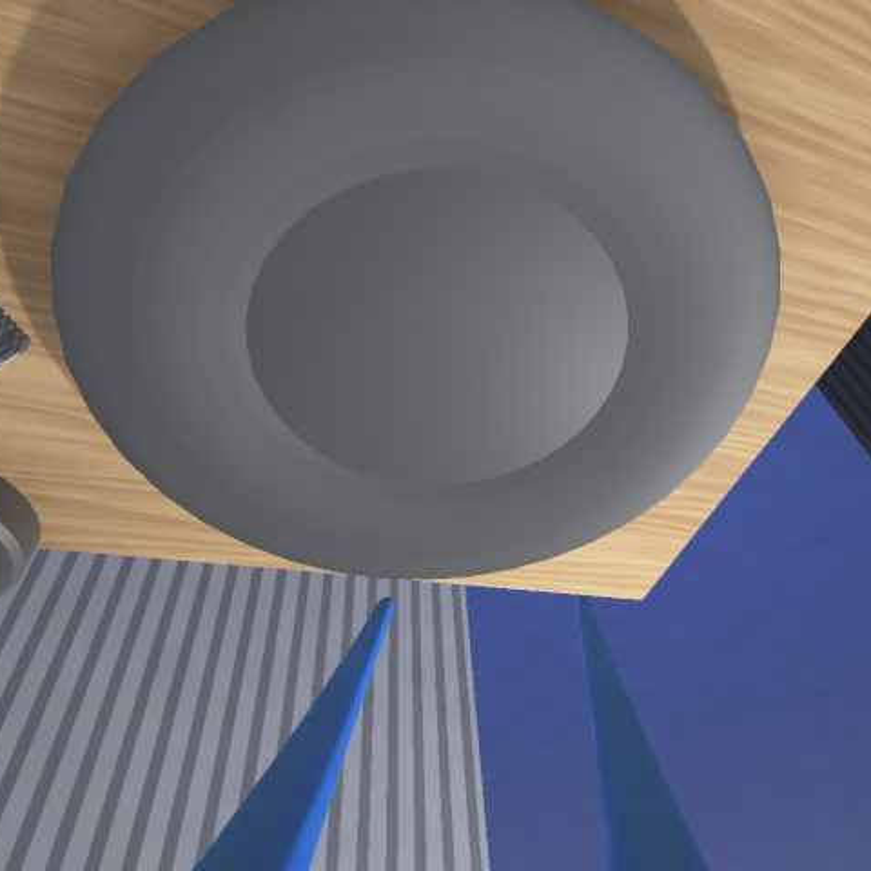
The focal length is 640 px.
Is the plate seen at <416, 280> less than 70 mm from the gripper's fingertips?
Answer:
no
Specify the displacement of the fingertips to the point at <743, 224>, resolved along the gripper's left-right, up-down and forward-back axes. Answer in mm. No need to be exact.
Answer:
right: 79, up: 69, forward: 115
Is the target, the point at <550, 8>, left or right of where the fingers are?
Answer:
right
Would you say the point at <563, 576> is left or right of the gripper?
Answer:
right
